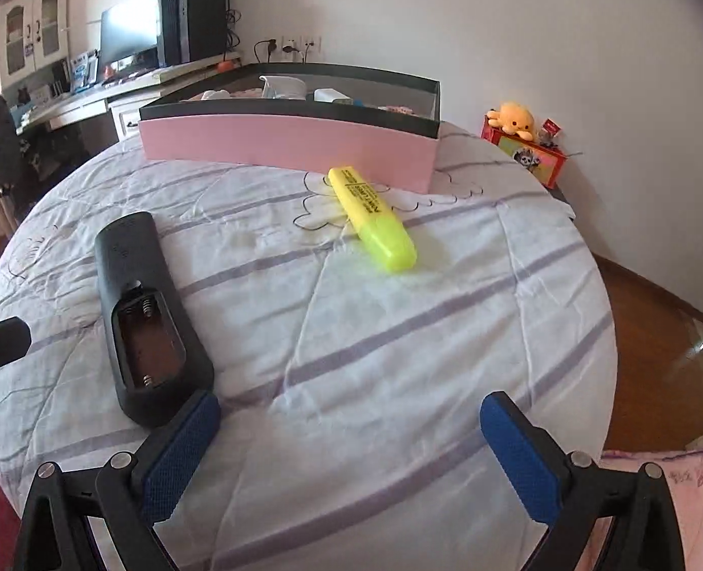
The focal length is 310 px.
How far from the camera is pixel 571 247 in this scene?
0.204 m

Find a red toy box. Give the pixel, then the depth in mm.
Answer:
[526,152], 979 mm

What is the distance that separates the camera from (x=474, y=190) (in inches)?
9.54

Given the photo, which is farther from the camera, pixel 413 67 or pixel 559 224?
pixel 413 67

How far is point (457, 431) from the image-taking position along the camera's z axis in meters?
0.105

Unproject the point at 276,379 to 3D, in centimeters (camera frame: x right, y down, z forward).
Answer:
(-2.9, 3.7, 11.7)

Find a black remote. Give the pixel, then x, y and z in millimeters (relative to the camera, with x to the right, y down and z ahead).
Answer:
[146,314], at (-93, 12, 120)

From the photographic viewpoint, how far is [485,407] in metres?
0.102

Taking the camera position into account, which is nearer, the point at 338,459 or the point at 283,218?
the point at 338,459

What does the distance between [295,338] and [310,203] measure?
0.351 ft

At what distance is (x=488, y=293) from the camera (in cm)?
15.9

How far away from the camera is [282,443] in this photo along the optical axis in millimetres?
99

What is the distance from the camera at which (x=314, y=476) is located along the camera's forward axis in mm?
90

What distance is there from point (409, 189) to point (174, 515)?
0.794ft

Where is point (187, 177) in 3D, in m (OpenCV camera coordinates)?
(-0.135, -0.092, 0.224)

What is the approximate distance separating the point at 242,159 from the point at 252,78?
0.259 metres

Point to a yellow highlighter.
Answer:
(372, 218)

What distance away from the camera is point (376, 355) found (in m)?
0.128

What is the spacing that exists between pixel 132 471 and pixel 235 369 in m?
0.066

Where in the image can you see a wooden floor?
(658, 324)

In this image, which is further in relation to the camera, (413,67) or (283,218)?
(413,67)

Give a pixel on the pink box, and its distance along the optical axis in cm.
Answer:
(288, 144), 22.5 cm
